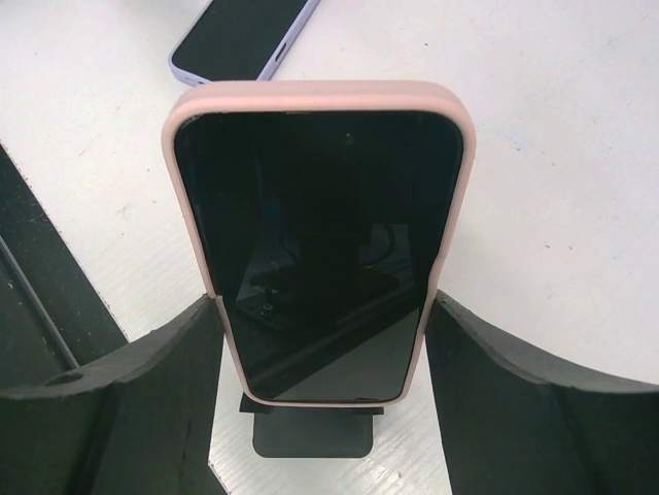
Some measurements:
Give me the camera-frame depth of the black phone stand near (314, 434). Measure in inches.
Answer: 9.1 in
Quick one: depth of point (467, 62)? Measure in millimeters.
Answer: 325 mm
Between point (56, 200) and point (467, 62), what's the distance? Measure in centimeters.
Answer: 32.9 cm
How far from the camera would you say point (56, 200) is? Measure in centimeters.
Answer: 27.6 cm
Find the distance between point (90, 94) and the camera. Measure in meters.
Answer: 0.303 m
